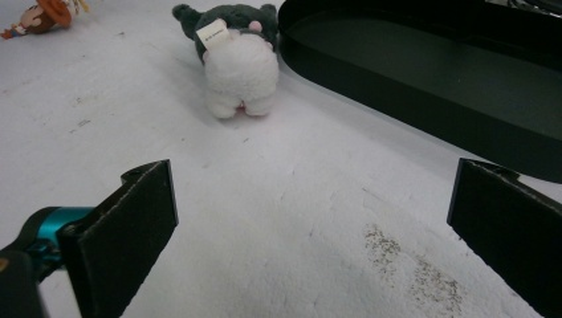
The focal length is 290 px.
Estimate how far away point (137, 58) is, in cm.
27.6
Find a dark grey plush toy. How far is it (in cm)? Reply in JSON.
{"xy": [239, 15], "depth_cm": 20.9}
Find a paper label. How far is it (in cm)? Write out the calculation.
Position in the image: (214, 35)
Edge pixels: (201, 39), (225, 27)
Size in the image = sqrt((225 - 201)^2 + (39 - 27)^2) = 27 px
Actual size: about 1.6 cm
Distance from the camera = focal length * actual size / size in the image = 290 * 1.6 / 27 = 17.2 cm
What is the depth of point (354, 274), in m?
0.14
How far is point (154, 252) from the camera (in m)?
0.08
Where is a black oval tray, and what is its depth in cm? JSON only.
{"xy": [449, 62], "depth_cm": 25.0}
